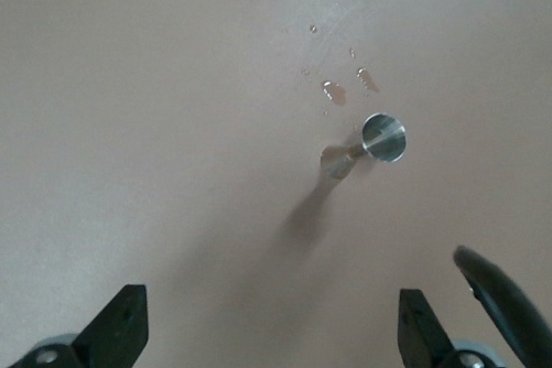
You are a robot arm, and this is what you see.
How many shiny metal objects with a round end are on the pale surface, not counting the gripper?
One
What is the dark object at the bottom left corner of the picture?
A gripper finger
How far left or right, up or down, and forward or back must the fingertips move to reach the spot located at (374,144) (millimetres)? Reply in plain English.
84 mm right, 42 mm up and 267 mm forward to reach the spot located at (374,144).
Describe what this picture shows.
A small shiny metal object with a round end casts a shadow on a plain pale surface with a few drops of liquid nearby, while dark gripper parts show along the bottom edge.
